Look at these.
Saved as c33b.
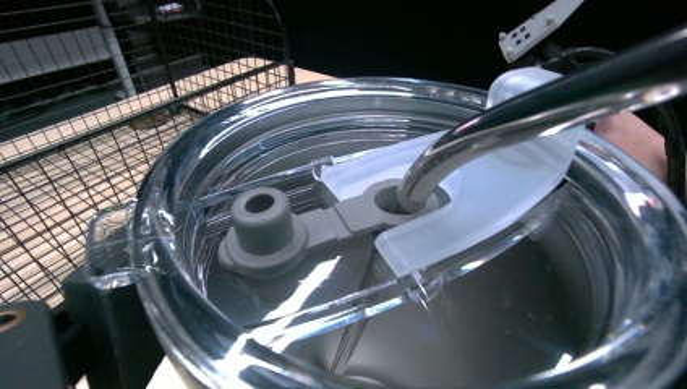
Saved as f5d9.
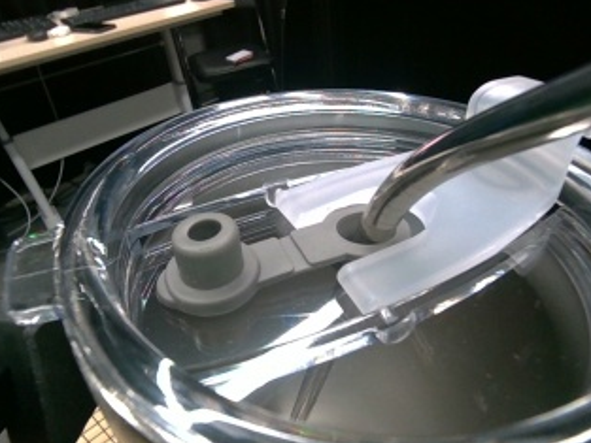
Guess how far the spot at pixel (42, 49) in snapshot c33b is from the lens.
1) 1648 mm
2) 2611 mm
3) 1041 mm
1)
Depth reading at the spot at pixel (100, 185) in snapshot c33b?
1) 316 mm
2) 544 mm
1)
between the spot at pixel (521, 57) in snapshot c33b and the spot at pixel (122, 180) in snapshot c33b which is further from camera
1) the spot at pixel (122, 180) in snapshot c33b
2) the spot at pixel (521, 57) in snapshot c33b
1)
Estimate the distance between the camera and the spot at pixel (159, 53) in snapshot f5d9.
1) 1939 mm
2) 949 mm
1)
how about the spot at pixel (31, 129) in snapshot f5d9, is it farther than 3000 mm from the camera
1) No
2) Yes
1)
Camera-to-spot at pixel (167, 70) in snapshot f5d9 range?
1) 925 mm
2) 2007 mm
2)
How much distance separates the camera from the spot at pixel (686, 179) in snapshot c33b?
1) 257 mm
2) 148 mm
1)
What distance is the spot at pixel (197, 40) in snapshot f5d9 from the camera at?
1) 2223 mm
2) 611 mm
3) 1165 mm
1)
